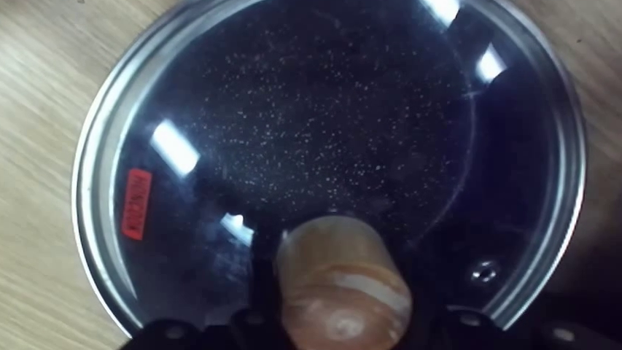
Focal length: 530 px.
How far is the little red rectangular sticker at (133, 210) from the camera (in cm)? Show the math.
Physical span ~ 2.4 cm
Opposite edges: (130, 238), (140, 169)
Span in pixels = sqrt((140 - 130)**2 + (238 - 169)**2) = 70 px
Distance from the camera = focal length * physical span / span in pixels = 530 * 2.4 / 70 = 18.2 cm
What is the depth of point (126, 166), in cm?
17.6
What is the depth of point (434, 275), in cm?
18.8
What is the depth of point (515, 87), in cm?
17.1
